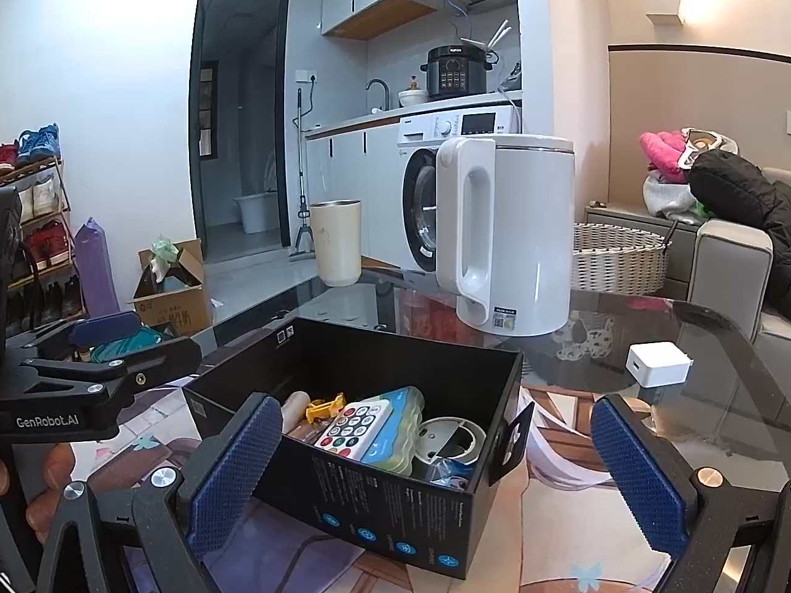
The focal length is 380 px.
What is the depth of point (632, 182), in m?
1.399
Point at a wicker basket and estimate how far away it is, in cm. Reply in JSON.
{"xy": [619, 256], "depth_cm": 85.7}
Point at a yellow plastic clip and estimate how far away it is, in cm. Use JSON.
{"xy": [324, 408], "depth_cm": 23.2}
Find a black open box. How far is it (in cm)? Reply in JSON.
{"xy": [394, 519], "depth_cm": 14.4}
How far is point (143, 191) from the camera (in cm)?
130.0
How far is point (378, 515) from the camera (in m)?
0.147
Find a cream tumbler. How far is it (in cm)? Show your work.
Pixel: (338, 241)
Edges: (313, 243), (361, 243)
Apparent size = 361 − 313 = 48 px
True size ≈ 7.5 cm
Depth = focal length × true size ÷ apparent size = 380 × 7.5 ÷ 48 = 59.4 cm
